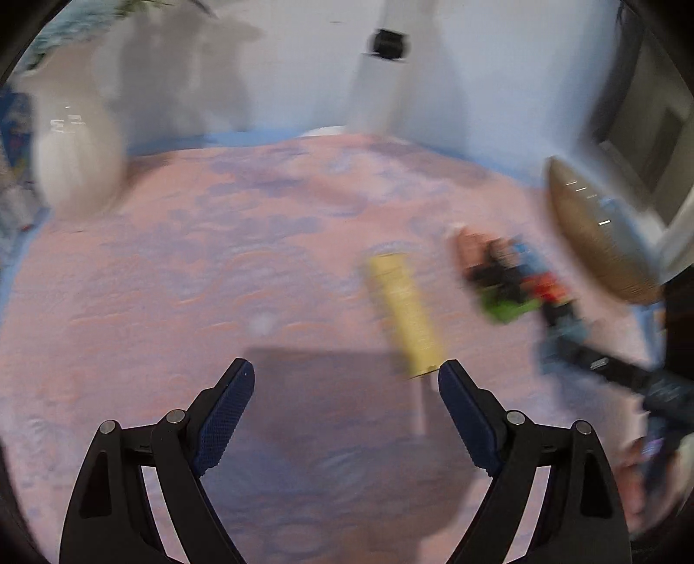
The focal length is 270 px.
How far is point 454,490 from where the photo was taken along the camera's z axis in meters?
0.102

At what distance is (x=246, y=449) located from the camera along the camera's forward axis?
0.101 metres

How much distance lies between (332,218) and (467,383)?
147mm

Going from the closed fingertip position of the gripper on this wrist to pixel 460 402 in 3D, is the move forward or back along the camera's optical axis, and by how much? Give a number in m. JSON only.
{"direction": "back", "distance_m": 0.045}

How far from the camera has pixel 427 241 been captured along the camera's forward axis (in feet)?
0.653

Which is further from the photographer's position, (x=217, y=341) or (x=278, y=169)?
(x=278, y=169)

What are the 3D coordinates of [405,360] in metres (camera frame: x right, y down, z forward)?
(0.034, 0.039, 0.142)

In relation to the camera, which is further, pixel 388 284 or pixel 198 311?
pixel 388 284

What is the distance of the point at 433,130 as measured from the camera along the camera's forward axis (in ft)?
1.063

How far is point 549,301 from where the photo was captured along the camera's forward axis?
168mm

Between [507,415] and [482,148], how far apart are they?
0.431m

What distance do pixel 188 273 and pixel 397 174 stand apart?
0.614 feet

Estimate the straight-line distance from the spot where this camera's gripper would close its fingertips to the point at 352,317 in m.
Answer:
0.029

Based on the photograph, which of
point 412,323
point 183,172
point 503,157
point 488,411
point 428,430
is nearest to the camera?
point 488,411

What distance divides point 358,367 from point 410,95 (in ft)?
1.111

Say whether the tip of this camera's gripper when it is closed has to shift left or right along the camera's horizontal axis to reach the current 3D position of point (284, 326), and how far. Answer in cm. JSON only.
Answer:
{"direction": "left", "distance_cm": 3.2}

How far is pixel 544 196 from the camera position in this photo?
0.320 meters

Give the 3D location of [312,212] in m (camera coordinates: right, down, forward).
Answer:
(-0.023, -0.058, 0.193)

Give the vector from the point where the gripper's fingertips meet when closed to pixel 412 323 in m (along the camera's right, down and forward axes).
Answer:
(0.040, -0.015, 0.018)

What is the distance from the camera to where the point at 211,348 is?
0.125 m

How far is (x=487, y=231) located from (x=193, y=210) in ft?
0.853

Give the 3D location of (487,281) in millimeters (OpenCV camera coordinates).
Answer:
(99, -5, 165)

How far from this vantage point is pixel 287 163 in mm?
205

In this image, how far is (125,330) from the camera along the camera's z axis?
0.115 metres

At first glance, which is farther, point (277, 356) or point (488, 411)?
point (277, 356)

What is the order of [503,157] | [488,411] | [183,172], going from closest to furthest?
[488,411] → [183,172] → [503,157]

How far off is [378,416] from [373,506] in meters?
0.048
